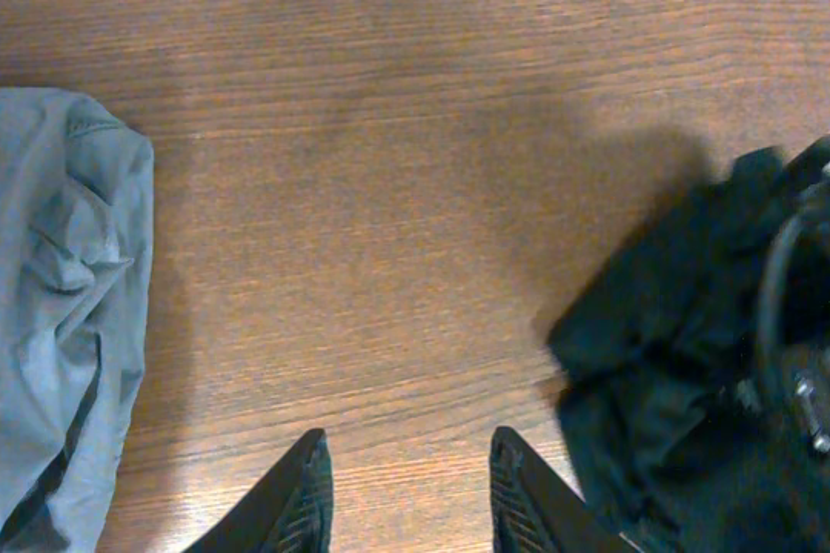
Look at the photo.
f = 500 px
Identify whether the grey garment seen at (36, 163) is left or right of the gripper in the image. Easy: left.
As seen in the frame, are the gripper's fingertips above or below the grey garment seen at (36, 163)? In the frame, the gripper's fingertips are below the grey garment seen at (36, 163).
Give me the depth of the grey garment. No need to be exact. Its depth is about 203 mm.
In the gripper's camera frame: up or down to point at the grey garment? I'd say up.
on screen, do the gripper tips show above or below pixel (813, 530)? In the image, the gripper tips are above pixel (813, 530).
